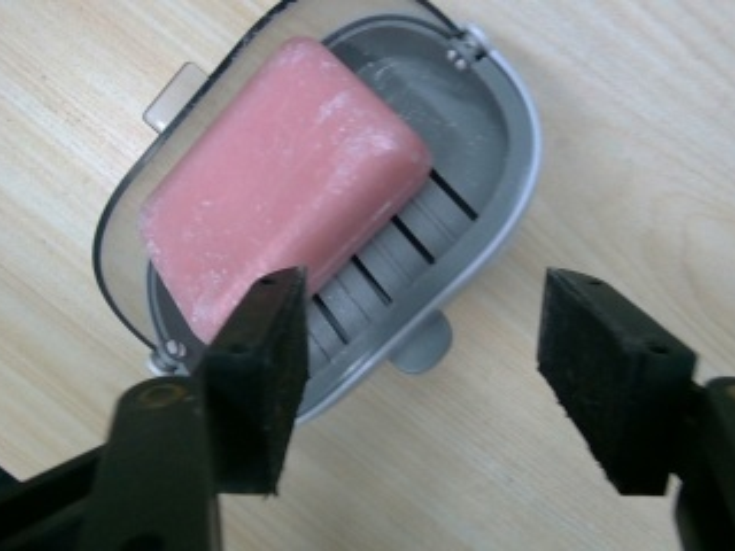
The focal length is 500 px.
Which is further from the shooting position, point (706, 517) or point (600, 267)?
point (600, 267)

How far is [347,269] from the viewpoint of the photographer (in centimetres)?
17.4

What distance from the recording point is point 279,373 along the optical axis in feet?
0.258

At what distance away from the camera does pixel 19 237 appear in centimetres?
20.0

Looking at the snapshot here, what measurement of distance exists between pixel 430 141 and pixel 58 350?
0.171 meters

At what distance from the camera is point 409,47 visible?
0.166 metres

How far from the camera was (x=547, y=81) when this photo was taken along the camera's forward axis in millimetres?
167

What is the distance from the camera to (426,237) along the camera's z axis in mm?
169

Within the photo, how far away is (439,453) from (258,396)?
0.472ft

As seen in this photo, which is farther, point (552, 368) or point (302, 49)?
point (302, 49)

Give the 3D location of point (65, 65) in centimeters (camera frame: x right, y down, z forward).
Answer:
(-11.1, -7.7, 18.5)

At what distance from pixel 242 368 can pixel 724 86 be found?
7.07 inches

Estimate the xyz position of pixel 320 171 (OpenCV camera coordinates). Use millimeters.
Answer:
(-14, -31, 147)

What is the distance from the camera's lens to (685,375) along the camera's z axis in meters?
0.068

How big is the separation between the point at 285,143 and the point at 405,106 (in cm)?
4.6

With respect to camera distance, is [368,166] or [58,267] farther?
[58,267]

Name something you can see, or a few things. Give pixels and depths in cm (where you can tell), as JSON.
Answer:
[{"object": "pink soap", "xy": [279, 187], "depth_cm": 15.2}, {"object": "soap dish", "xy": [511, 173]}]

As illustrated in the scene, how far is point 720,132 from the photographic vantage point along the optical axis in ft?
0.535
